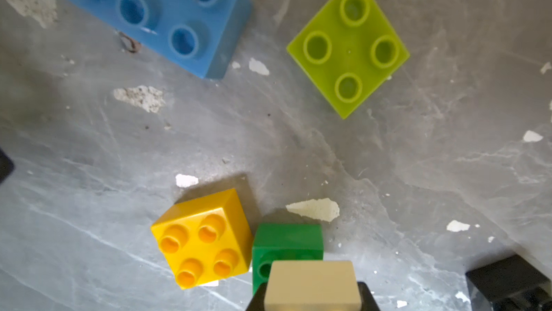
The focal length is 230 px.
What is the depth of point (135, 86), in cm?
10.0
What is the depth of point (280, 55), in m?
0.100
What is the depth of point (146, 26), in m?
0.074
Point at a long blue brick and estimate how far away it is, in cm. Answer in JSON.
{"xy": [141, 0], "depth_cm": 7.2}
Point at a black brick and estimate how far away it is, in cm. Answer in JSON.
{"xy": [511, 299], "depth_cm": 11.8}
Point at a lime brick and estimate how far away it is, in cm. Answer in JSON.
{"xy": [347, 43], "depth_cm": 8.0}
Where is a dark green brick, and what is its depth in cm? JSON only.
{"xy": [287, 246], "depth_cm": 10.2}
